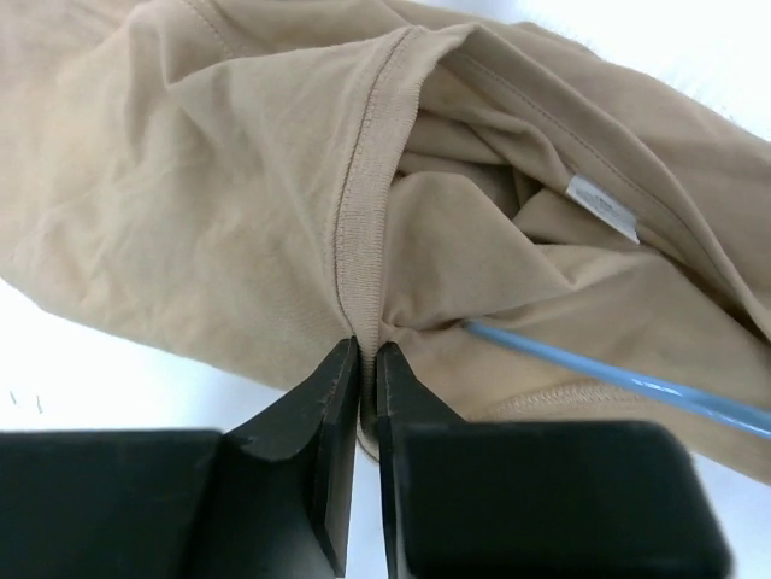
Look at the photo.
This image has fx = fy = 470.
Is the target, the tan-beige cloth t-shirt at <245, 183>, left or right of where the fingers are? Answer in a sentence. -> From the hand's current position, the tan-beige cloth t-shirt at <245, 183> is to the left.
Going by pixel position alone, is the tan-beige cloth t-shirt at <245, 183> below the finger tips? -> No.
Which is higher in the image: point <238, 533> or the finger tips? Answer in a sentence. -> In the image, the finger tips appear higher than point <238, 533>.
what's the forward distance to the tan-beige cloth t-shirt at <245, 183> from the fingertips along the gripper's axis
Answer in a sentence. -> Counting only the direction the gripper points, the tan-beige cloth t-shirt at <245, 183> is ahead of the jaw tips by 68 mm.
